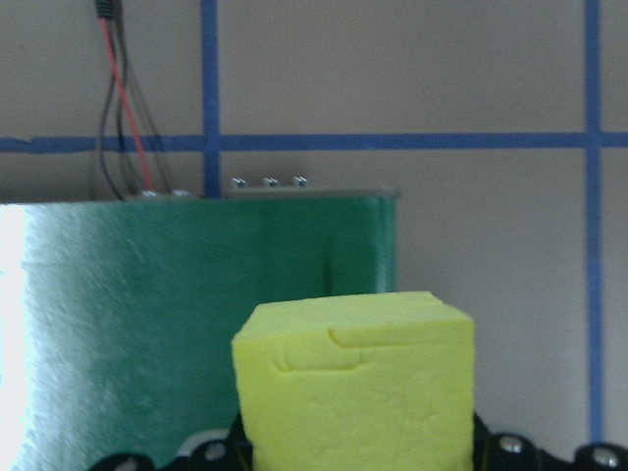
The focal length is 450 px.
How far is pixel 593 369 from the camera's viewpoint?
287 mm

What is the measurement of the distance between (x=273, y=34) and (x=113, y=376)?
20.9 cm

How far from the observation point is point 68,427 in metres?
0.207

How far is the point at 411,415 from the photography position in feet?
0.361

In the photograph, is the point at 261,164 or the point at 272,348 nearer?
the point at 272,348

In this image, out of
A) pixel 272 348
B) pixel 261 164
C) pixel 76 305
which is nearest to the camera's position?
pixel 272 348

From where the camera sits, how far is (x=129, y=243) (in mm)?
203

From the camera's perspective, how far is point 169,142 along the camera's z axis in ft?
0.899

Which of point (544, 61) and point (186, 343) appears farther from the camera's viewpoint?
point (544, 61)

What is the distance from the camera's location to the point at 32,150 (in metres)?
0.271

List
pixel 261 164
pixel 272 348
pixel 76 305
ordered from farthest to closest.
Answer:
pixel 261 164, pixel 76 305, pixel 272 348

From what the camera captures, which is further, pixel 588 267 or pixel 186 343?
pixel 588 267

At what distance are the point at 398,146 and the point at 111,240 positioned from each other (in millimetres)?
171

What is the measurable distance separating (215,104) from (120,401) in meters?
0.172

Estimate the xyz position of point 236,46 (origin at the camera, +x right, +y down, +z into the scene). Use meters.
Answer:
(-0.049, -0.114, 0.275)

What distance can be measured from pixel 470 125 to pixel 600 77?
8.9 cm

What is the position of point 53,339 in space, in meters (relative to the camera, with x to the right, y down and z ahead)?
(-0.120, 0.047, 0.205)

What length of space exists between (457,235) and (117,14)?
0.810 ft

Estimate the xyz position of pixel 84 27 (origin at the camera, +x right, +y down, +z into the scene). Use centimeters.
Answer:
(-14.0, -12.4, 27.1)

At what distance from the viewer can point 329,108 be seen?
278mm

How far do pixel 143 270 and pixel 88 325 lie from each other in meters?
0.035

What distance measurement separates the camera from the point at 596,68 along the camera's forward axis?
0.284 m

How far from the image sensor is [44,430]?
206 mm
